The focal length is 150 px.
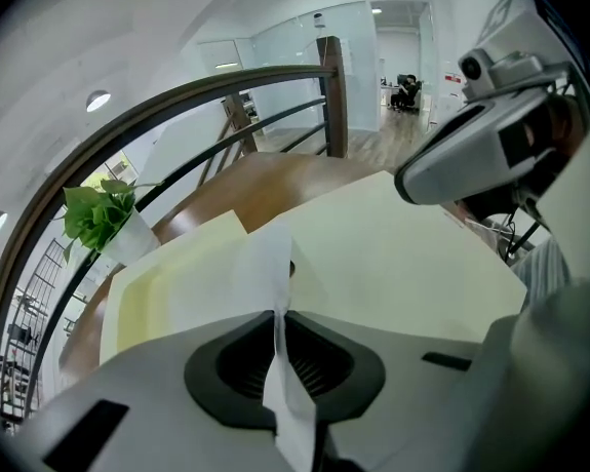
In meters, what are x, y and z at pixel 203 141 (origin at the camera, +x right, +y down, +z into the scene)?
(-1.102, -1.181, 1.548)

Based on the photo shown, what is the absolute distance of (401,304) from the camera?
0.450ft

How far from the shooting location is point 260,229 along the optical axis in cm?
23.5

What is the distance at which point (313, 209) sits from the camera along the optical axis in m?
0.238

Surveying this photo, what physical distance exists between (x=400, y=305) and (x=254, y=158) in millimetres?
487

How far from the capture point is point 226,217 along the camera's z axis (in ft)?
0.620

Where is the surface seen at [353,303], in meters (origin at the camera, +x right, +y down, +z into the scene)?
(0.061, 0.069, 0.148)

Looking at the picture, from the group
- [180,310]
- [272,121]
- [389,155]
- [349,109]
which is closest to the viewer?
[180,310]

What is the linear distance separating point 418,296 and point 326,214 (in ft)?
0.511

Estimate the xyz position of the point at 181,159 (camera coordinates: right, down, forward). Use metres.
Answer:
(-1.259, -0.869, 1.375)

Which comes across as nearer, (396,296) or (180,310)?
(396,296)

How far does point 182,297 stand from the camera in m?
0.177

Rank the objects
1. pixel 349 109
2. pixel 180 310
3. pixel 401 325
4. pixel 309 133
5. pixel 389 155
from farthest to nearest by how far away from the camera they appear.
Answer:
pixel 349 109
pixel 389 155
pixel 309 133
pixel 180 310
pixel 401 325

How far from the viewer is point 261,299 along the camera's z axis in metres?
0.165

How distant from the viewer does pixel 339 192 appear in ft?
0.839

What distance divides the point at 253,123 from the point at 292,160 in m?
0.361

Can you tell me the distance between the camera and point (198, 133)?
4.871ft

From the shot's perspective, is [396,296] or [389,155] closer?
[396,296]

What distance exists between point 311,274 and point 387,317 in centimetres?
9.2

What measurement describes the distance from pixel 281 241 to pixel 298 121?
3.519 meters

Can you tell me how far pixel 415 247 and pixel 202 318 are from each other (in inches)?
10.93

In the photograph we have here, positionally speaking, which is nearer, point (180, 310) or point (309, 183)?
point (180, 310)

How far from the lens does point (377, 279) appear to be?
0.519 ft
